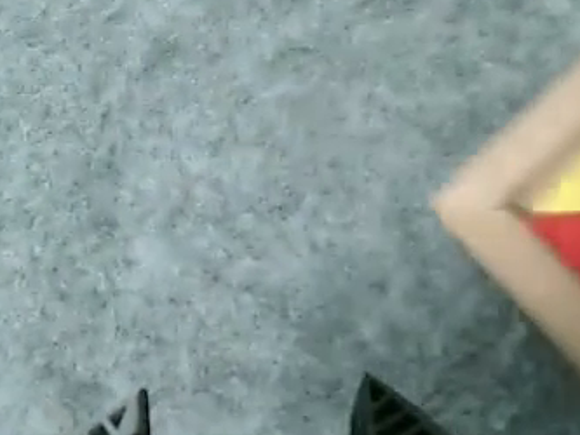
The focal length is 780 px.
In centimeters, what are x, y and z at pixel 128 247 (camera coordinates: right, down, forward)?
(-4.0, 0.7, 19.2)

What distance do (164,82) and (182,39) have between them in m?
0.012

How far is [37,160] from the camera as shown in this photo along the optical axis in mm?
211

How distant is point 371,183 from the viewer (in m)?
0.173

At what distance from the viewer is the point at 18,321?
198mm

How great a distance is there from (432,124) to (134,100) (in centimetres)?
7.8

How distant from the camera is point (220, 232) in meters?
0.184

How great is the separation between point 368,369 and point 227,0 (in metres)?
0.099

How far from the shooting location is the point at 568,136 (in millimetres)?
151

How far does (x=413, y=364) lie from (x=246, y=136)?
6.7cm

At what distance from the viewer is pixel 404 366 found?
15.9 cm

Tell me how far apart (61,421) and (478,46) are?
127mm

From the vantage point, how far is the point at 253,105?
0.624 feet

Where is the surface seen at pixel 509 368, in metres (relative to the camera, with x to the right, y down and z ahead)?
(0.041, 0.028, 0.149)

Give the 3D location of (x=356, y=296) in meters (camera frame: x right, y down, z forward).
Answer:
(0.014, 0.017, 0.167)

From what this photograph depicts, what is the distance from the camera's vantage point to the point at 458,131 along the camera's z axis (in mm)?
167

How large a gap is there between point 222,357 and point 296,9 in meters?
0.084

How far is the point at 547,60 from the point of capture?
0.541ft
